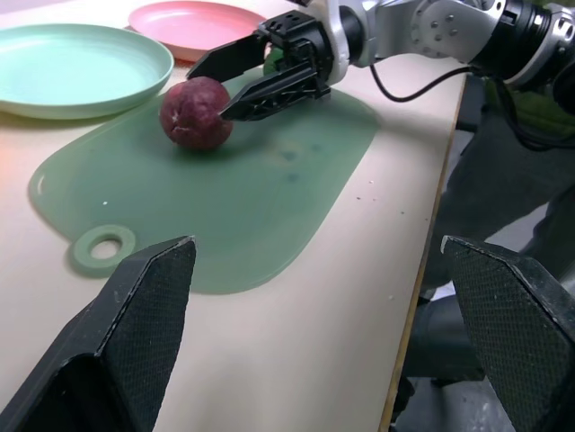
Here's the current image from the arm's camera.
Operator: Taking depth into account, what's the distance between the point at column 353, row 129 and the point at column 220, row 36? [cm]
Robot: 26.3 cm.
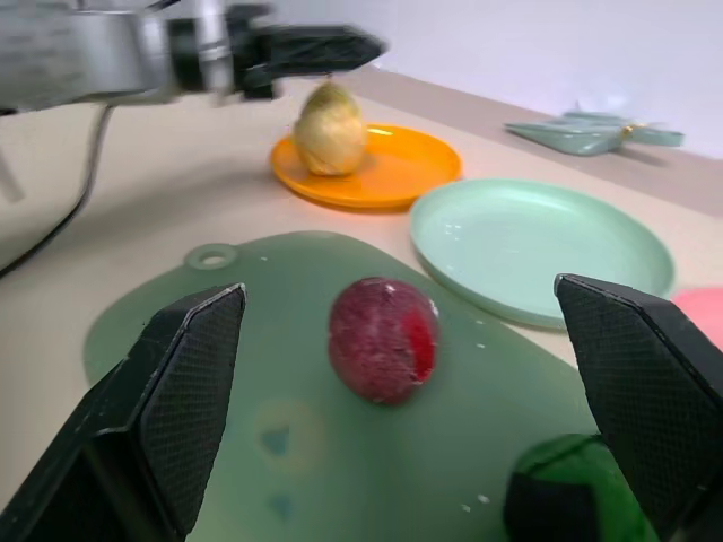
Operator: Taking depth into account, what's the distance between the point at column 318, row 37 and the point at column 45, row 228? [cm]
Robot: 26.4 cm.
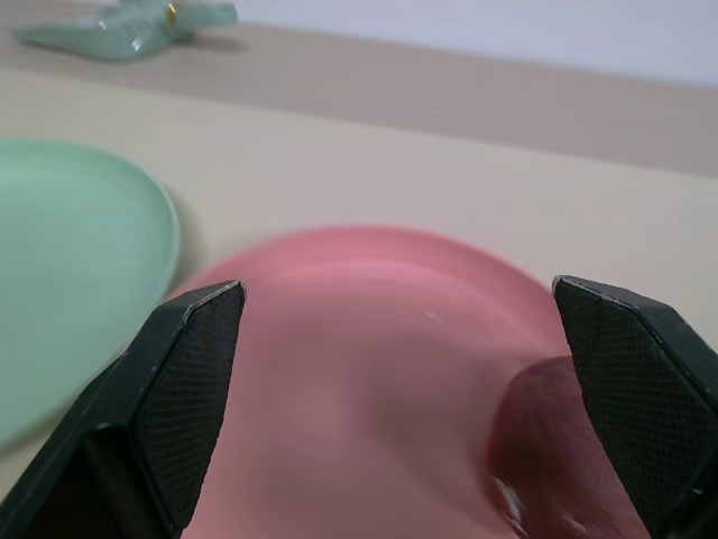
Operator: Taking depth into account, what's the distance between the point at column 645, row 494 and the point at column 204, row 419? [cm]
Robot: 7.3 cm.
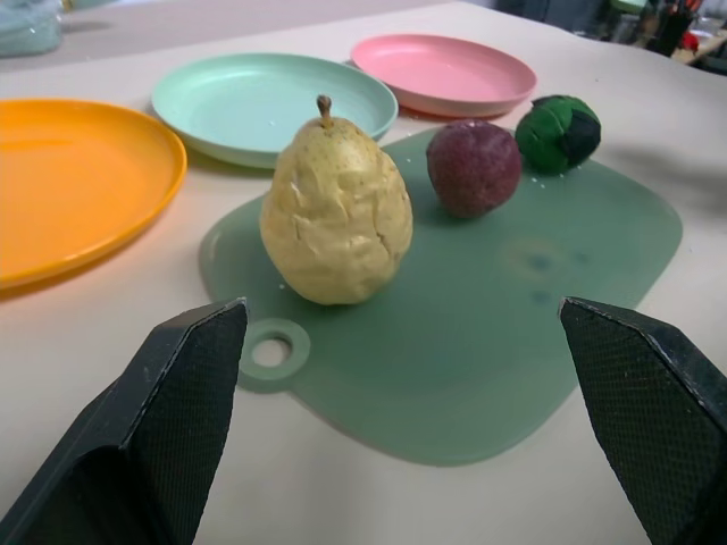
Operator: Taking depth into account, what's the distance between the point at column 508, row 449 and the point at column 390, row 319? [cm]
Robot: 7.8 cm.
